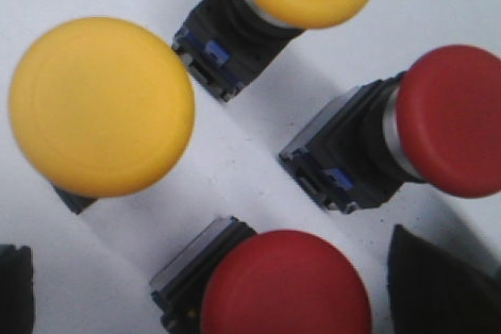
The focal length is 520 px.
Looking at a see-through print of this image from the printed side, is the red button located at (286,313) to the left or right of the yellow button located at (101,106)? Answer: right
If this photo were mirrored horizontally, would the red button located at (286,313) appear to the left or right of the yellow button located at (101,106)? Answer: left
